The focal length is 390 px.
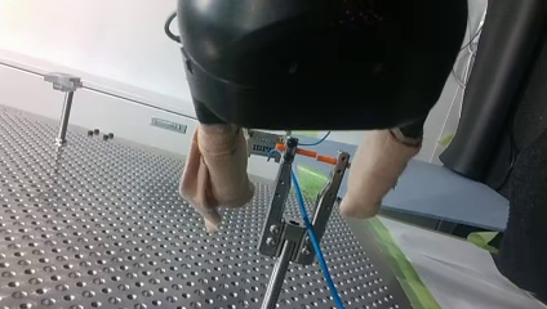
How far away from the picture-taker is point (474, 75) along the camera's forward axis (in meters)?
1.341

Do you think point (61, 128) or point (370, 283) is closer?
point (370, 283)

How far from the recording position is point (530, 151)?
76.8cm

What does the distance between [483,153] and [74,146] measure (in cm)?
117.4

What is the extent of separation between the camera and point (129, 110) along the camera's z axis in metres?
1.255

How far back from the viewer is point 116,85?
1271mm

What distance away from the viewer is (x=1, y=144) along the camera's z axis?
0.569m

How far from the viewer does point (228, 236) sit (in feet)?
1.594

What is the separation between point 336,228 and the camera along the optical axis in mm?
648

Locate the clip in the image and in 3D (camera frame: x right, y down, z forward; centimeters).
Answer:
[278, 198], at (0.0, 1.7, 20.1)

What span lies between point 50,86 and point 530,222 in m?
1.328

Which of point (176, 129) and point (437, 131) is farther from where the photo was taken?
point (437, 131)

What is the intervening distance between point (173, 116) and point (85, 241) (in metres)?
0.951

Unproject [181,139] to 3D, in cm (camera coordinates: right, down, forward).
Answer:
(-31.7, -8.9, 128.6)

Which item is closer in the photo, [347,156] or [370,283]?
[347,156]

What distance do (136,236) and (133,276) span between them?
0.081m

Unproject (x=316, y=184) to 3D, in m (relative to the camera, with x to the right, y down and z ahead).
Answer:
(0.088, 0.041, 0.894)

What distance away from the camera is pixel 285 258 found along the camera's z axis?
20.8cm
